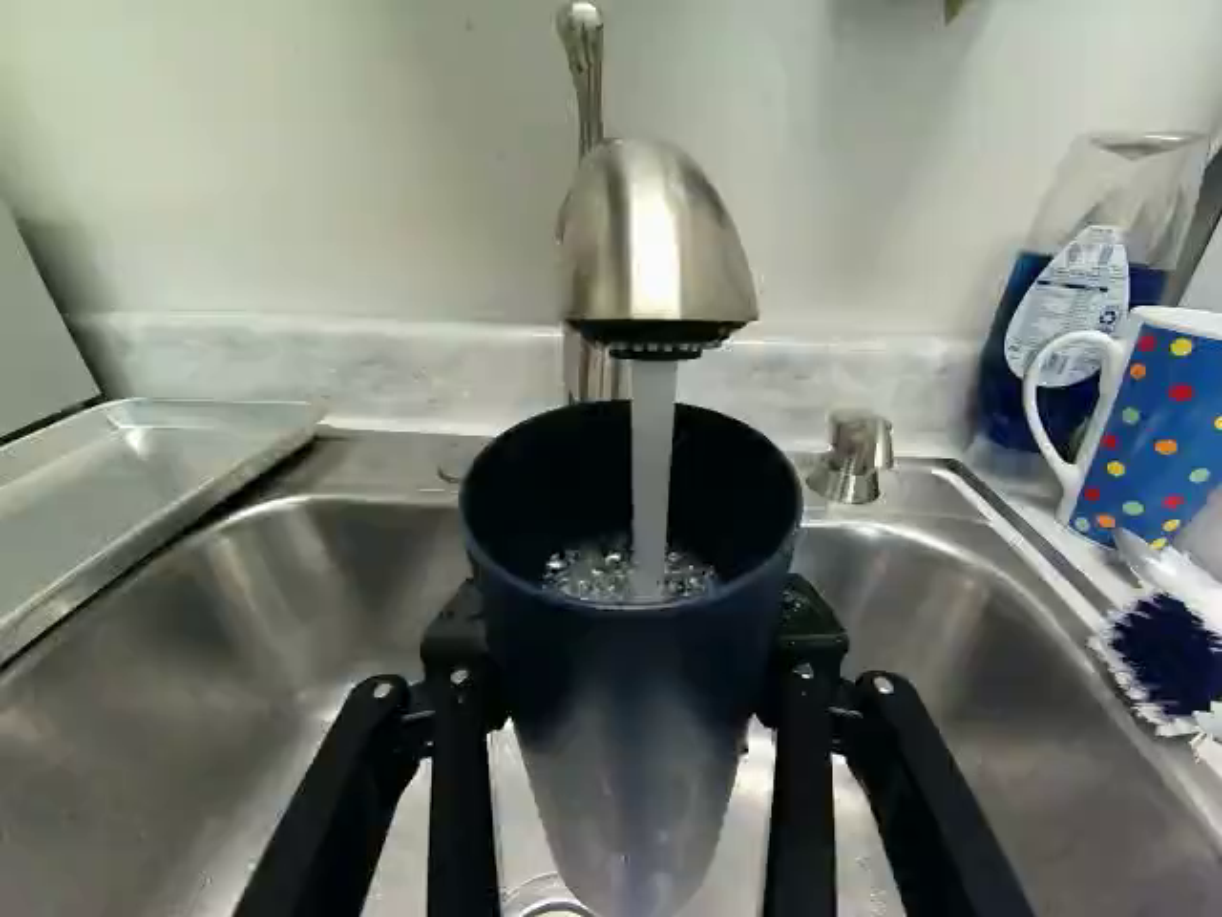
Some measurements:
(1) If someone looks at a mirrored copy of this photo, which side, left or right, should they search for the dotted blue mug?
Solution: Left
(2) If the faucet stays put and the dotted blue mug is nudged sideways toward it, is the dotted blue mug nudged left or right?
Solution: Left
